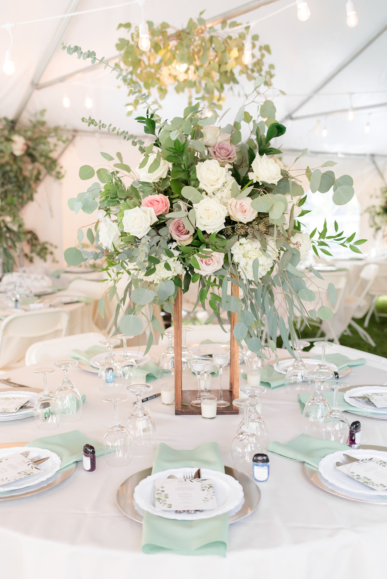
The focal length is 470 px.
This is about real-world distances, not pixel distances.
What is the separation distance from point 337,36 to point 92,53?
5.13 meters

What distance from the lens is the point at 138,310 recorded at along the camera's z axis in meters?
1.39

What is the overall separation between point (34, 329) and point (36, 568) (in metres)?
2.43

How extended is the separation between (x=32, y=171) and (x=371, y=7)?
503 cm

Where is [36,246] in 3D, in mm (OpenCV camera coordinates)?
(-2597, -706, 7696)

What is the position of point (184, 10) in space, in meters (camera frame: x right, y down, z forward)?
(-0.09, -2.76, 4.61)

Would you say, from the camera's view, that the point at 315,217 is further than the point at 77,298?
Yes

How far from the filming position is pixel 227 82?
4232 mm

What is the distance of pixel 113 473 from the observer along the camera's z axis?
123 cm

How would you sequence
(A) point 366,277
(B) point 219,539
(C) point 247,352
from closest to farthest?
(B) point 219,539, (C) point 247,352, (A) point 366,277

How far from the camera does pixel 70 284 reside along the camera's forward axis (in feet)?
17.6

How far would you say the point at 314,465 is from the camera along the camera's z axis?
4.00 ft

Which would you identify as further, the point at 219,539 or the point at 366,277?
the point at 366,277

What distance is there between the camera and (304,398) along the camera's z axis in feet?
5.52

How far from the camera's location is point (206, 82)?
4.21m

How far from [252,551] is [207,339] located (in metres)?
1.74

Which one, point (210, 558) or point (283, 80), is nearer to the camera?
point (210, 558)

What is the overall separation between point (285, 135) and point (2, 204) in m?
5.36

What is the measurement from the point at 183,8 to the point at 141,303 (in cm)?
427

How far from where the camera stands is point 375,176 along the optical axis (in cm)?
1115

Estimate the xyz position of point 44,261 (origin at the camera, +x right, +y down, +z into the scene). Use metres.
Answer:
(-2.55, -0.47, 7.96)

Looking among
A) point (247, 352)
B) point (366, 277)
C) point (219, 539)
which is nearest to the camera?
point (219, 539)

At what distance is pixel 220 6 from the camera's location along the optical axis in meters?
4.57
